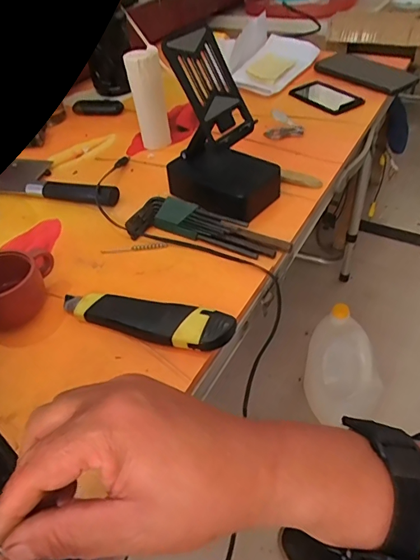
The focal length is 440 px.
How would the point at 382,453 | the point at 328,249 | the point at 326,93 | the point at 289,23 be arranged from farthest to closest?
the point at 328,249 → the point at 289,23 → the point at 326,93 → the point at 382,453

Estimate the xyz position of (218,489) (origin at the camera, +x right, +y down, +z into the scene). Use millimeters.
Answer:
(4, 93, 194)

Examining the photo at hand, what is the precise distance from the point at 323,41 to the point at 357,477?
0.92 metres

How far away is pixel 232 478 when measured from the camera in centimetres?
19.7

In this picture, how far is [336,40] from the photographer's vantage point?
2.802 ft

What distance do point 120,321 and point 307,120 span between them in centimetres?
43.2

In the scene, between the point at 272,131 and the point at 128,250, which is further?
the point at 272,131

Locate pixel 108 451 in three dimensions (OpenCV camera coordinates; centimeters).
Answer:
(-4.4, 7.5, 19.1)

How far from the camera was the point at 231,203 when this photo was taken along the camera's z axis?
47.8cm

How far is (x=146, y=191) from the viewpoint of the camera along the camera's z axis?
540mm

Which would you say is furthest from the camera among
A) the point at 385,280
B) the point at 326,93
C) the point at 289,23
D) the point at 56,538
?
the point at 385,280

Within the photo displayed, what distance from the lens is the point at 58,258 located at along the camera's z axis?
0.47 meters

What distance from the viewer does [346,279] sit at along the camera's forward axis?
113.0 centimetres

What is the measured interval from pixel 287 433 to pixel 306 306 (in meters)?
0.86

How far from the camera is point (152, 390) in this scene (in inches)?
8.50

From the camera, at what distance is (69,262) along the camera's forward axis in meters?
0.46

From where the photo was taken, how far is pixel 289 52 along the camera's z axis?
773 mm

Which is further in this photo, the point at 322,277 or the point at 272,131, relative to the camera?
the point at 322,277

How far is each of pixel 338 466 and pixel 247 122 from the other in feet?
1.18

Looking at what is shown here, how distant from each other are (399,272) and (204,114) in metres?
0.89

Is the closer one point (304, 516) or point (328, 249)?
point (304, 516)

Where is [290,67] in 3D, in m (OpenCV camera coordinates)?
(0.140, -0.367, 0.752)

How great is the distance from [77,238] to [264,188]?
0.22 m
